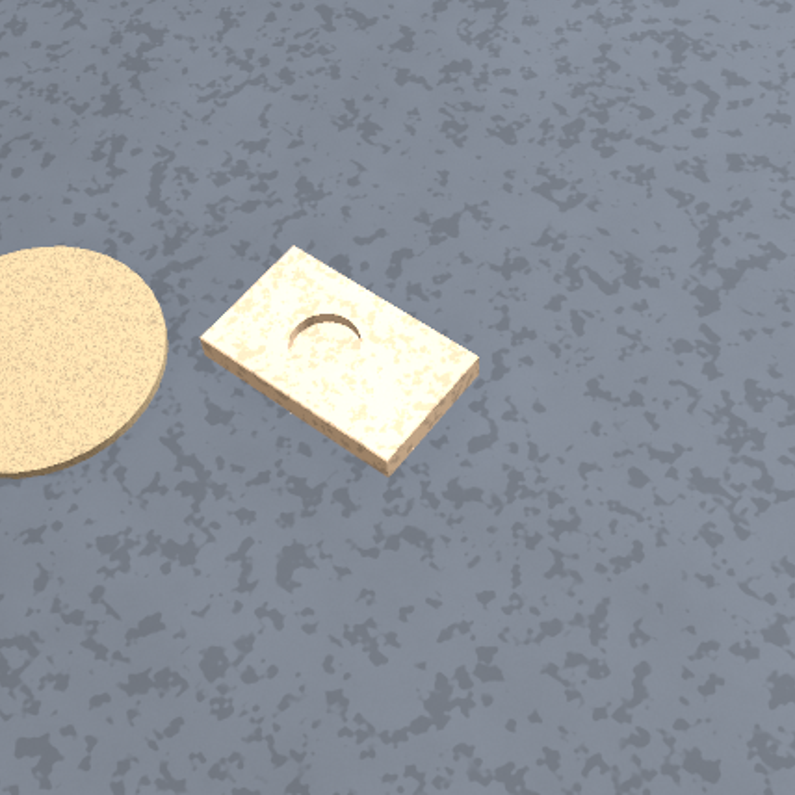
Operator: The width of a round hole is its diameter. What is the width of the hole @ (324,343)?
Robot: about 2.4 centimeters
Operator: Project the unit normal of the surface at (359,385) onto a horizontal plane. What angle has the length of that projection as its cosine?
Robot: about 90 degrees
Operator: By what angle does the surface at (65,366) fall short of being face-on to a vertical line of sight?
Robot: about 0 degrees
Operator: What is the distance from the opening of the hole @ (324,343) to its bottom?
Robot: about 0.5 centimeters
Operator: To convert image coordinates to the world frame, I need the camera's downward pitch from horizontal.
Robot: about 58 degrees
